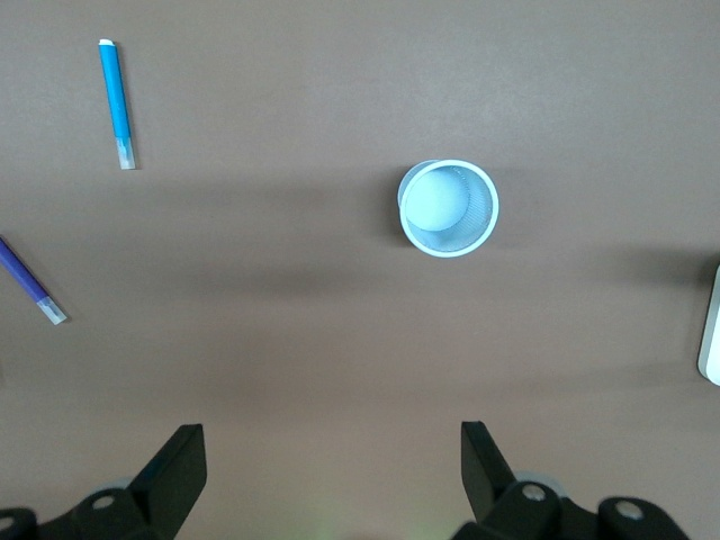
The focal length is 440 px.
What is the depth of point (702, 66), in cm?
43.7
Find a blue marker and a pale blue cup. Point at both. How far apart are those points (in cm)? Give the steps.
Blue marker: at (108, 51), depth: about 44.9 cm
Pale blue cup: at (448, 203), depth: about 48.6 cm
Difference across the image: about 39.2 cm
Depth difference = 48.6 - 44.9 = 3.7 cm
Distance = sqrt(difference across the image^2 + depth difference^2) = sqrt(39.2^2 + 3.7^2) = 39.4 cm
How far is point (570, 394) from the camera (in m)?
0.552
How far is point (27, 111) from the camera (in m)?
0.484
